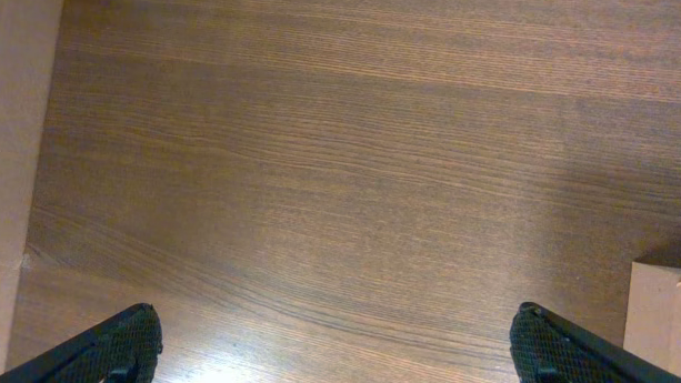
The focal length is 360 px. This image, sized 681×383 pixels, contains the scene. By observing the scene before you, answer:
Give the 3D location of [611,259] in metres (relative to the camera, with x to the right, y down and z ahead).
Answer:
(0.247, 0.062, 0.326)

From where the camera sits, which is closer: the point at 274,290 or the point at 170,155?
the point at 274,290

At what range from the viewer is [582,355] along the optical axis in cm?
6.9

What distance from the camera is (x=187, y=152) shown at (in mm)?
427

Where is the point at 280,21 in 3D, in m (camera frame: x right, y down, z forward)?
(-0.068, -0.193, 0.409)

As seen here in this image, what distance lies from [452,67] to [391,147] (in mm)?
101

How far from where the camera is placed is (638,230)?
32.2 centimetres

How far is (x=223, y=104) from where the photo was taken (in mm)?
420

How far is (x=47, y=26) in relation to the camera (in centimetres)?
46.9

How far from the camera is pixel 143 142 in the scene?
442mm

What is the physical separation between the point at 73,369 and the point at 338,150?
33.4 cm

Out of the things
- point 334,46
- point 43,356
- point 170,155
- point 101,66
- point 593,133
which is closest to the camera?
point 43,356

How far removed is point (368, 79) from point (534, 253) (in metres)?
0.240

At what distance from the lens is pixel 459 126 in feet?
1.183

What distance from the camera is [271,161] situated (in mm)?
403

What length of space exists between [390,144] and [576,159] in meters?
0.174

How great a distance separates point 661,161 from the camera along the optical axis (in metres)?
0.321

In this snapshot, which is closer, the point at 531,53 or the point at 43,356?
the point at 43,356

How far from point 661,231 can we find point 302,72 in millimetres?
377

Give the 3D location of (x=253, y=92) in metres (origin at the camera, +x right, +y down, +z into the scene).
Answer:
(-0.099, -0.113, 0.412)

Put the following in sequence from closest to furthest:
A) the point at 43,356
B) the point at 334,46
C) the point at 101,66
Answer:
the point at 43,356, the point at 334,46, the point at 101,66

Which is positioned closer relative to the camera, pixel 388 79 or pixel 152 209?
pixel 388 79

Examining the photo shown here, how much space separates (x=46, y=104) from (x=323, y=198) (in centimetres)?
40.9
